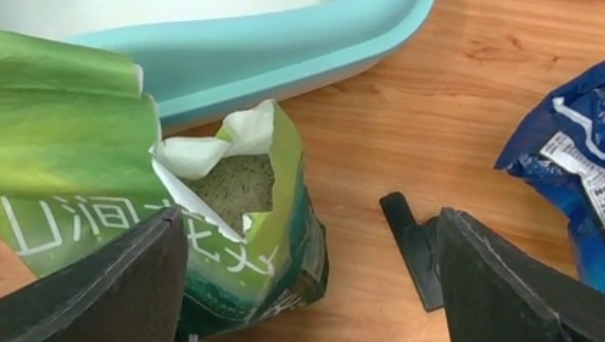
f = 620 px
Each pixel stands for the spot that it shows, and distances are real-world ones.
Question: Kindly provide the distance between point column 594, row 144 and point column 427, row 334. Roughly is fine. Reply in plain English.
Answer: Around 0.20 meters.

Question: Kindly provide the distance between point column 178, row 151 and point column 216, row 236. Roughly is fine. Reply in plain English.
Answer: Around 0.05 meters.

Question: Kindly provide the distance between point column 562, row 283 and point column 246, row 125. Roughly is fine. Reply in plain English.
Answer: Around 0.23 meters.

